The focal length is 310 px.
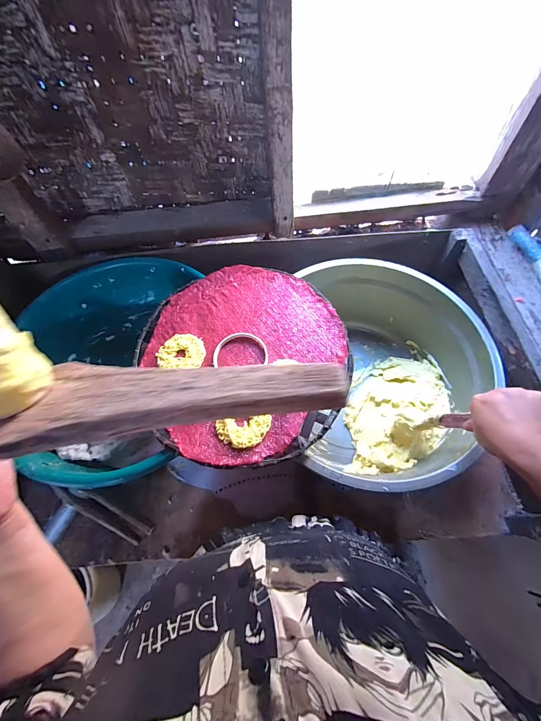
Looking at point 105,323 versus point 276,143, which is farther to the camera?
point 105,323

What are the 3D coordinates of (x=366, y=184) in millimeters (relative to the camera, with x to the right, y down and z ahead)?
(213, -391, 682)

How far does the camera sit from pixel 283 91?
1.568ft

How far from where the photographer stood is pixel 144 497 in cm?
58.2

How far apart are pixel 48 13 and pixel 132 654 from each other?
0.808 meters

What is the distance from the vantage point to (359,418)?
0.623m

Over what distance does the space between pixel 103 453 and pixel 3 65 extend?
0.671 meters

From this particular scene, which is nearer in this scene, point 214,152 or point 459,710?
point 459,710

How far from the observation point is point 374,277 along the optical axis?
630 mm

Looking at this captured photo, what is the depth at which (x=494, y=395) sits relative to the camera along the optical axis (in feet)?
1.156

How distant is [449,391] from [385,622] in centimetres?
46.9

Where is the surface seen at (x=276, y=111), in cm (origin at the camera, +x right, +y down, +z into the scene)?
(1.0, -40.5, 50.0)

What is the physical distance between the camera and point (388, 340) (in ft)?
2.321

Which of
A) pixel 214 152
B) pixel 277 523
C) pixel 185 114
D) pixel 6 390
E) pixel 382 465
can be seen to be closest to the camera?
pixel 6 390

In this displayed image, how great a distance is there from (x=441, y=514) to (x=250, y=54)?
85.5cm

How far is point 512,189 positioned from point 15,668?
106.6cm

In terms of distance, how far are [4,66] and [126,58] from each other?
0.201 m

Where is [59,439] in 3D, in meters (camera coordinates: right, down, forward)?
(-0.094, 0.035, 0.137)

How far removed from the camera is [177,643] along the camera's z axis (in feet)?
0.754

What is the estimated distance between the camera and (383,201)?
0.727 metres

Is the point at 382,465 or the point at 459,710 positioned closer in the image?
the point at 459,710

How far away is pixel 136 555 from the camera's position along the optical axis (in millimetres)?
538

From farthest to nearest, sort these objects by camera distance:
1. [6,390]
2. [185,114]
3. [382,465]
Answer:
[185,114], [382,465], [6,390]
